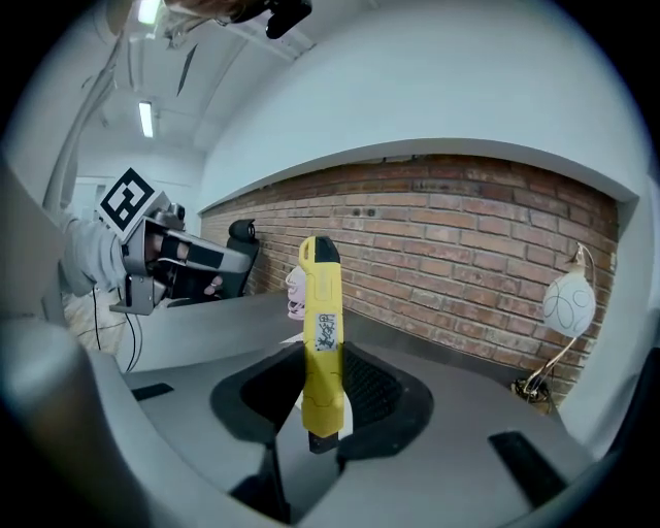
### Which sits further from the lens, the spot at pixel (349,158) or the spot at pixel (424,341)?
spot at pixel (349,158)

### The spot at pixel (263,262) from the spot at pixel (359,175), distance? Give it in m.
0.918

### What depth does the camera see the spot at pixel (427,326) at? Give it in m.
0.492

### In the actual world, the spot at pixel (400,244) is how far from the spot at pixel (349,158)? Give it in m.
0.424

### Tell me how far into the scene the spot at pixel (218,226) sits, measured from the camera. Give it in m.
2.075

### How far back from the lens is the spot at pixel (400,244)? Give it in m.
0.553

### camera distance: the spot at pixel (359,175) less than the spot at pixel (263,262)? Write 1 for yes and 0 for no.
1

